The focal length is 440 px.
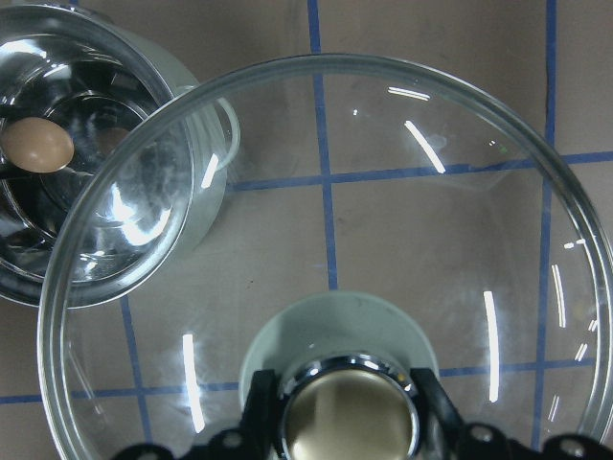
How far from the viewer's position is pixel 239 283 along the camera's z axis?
501 mm

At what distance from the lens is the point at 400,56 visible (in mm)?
448

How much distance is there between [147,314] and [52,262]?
34.7 centimetres

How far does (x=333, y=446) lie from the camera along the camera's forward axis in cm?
13.1

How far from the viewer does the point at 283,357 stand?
0.508 ft

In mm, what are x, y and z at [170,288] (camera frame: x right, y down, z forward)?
(-161, 71, 505)

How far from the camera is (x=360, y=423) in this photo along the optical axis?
13.2cm

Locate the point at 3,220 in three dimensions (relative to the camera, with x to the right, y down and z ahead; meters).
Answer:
(-0.288, -0.006, 0.411)

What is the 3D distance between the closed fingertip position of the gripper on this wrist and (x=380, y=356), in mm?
29

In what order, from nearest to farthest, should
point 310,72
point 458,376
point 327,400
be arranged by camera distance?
1. point 327,400
2. point 310,72
3. point 458,376

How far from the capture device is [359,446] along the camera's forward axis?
0.131m

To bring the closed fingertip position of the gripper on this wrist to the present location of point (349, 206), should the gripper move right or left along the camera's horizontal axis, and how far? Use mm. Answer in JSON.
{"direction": "right", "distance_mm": 29}

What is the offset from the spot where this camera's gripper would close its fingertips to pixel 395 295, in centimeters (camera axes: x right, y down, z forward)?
(8.2, 1.7, 33.9)

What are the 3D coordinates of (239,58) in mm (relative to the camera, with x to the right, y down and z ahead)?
(-74, -172, 453)

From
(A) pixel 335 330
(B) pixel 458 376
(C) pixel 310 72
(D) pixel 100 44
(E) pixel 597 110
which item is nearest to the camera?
(A) pixel 335 330

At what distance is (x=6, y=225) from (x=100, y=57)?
0.179 meters

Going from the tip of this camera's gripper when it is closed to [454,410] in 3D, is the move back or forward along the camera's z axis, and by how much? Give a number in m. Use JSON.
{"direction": "back", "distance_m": 0.036}

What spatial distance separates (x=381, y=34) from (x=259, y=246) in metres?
0.256

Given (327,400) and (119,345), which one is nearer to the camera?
(327,400)

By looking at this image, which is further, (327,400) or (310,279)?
(310,279)

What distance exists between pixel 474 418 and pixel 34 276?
493 mm

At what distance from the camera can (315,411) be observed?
0.133 meters

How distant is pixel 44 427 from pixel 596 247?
625 mm

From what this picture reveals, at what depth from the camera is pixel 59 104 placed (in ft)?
1.399

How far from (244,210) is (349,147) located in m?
0.132

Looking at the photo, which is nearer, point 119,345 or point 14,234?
point 14,234

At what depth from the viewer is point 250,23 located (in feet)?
1.464
